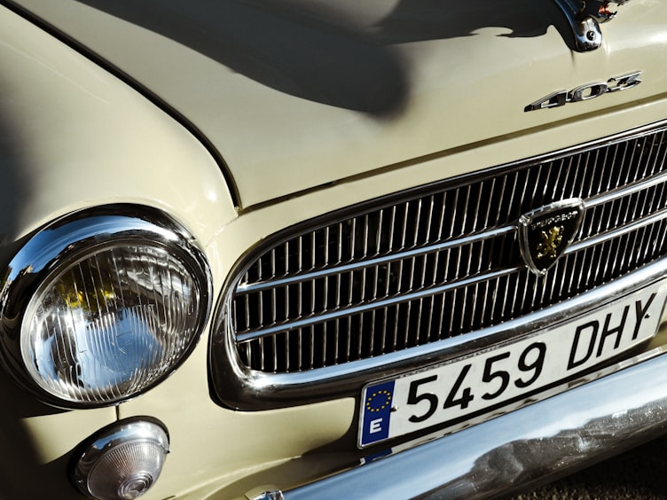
How wide is the round turn signal lamp, for grasping purposes?
(1) 11 cm
(2) 16 cm
(3) 8 cm
(4) 22 cm
Answer:
3
What's the spatial distance between the chrome trim strip seen at column 375, row 260 and the chrome headlight bezel seen at column 68, row 254?
(1) 73 cm
(2) 39 cm
(3) 11 cm
(4) 20 cm
Answer:
2
Can you estimate how long the peugeot lion emblem is?
(1) 14 cm
(2) 10 cm
Answer:
2
